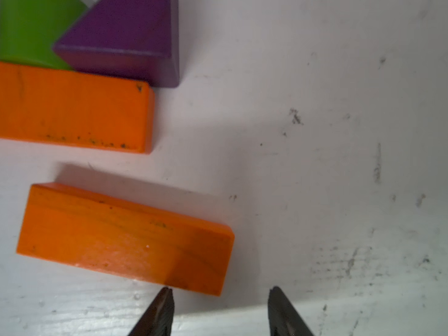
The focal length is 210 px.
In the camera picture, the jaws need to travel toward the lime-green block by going up.
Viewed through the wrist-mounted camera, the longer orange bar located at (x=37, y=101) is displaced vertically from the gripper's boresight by 7.8cm up.
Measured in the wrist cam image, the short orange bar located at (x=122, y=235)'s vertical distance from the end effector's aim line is 2.9cm up.
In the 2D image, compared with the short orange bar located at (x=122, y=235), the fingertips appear lower.
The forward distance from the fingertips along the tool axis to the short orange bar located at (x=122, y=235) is 0.6cm.
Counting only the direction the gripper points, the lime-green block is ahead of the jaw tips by 3.6cm.
